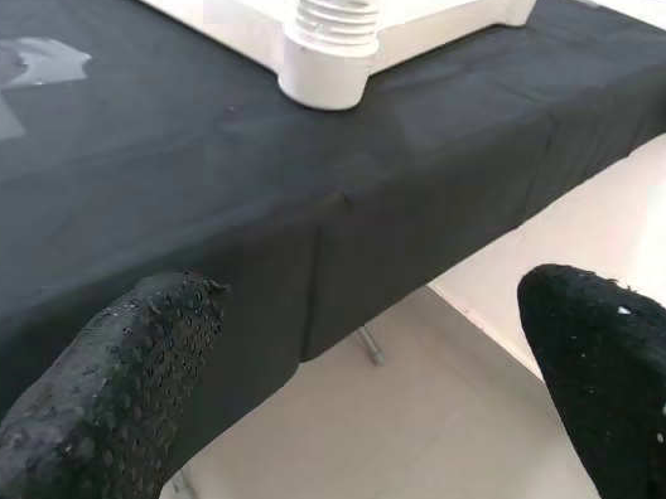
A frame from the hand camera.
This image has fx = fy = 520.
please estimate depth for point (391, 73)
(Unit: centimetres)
40.7 centimetres or so.
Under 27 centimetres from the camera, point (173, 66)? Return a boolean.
false
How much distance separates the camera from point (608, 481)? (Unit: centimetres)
The depth is 7.4 centimetres.
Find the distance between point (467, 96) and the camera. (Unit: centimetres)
About 40.8 centimetres from the camera.
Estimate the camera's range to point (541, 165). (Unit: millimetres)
I'd estimate 435 millimetres.
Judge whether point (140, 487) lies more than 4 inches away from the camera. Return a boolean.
false
